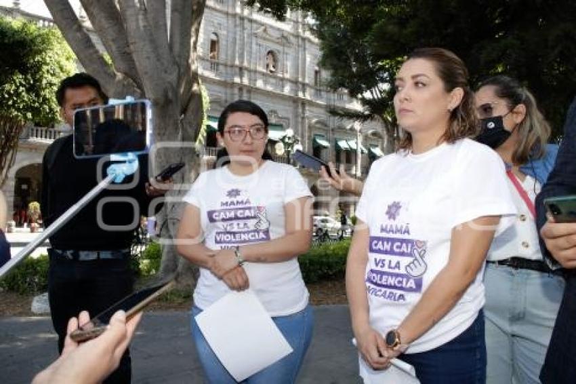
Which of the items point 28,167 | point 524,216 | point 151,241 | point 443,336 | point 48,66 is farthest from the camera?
point 28,167

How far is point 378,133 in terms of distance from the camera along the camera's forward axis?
47688mm

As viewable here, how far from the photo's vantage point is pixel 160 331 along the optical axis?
619cm

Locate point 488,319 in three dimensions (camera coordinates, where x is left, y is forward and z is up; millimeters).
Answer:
(-949, 2529, -600)

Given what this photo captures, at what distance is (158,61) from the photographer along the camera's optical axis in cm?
717

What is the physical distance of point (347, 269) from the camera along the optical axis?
7.34 feet

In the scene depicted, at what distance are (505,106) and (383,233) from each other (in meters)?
1.19

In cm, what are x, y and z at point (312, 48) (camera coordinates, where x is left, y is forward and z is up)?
(-193, 4178, 1119)

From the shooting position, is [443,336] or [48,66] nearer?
[443,336]

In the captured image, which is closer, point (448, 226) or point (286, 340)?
point (448, 226)

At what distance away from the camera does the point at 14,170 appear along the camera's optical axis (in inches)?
1168

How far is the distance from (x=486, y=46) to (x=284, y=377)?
6569 mm

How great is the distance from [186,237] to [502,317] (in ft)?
5.14

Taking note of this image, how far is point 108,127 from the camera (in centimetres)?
179

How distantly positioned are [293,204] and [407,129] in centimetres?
75

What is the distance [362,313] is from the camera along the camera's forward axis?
2.05 m

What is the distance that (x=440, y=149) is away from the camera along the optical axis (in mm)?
2072

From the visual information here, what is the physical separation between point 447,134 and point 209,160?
32292 millimetres

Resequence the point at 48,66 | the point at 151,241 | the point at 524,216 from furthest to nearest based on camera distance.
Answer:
the point at 48,66 → the point at 151,241 → the point at 524,216

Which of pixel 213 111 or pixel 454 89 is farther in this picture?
pixel 213 111

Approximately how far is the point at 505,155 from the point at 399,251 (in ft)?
3.67

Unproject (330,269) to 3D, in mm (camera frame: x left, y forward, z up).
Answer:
(-818, 10344, -1499)

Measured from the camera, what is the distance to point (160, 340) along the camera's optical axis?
5.78 m
